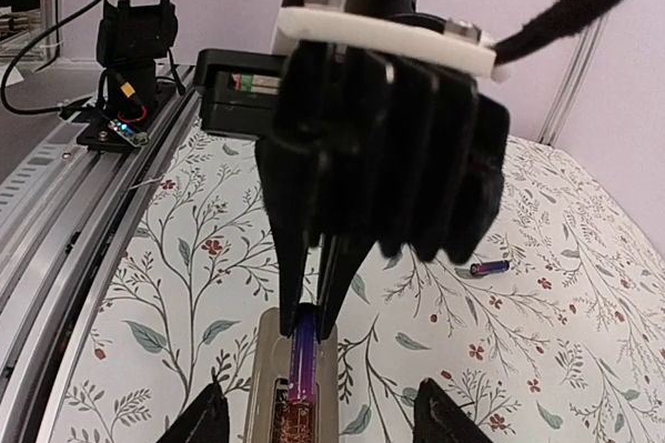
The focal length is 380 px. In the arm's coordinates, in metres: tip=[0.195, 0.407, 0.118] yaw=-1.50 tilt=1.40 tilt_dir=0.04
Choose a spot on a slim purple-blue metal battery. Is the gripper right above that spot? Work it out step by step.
Slim purple-blue metal battery: at (304, 343)
Spot straight below the gripper: (319, 398)
Error right in the image ≈ -0.001 m
Error up in the image ≈ 0.035 m
Image right, in the arm's axes = (cos(yaw), sin(yaw)) = (cos(-1.50), sin(-1.50)) = (0.071, -0.997)
Image up, in the arm's axes = (-sin(yaw), cos(yaw)) = (0.997, 0.071)
Move = error right × image right + error up × image up = -0.001 × (0.071, -0.997) + 0.035 × (0.997, 0.071) = (0.035, 0.003) m
New position = tip + move = (0.195, 0.407) + (0.035, 0.003) = (0.230, 0.410) m
Distance to move = √(0.035² + 0.003²) = 0.035 m
Lined up (within 0.02 m)? 0.035 ≥ 0.02, so no
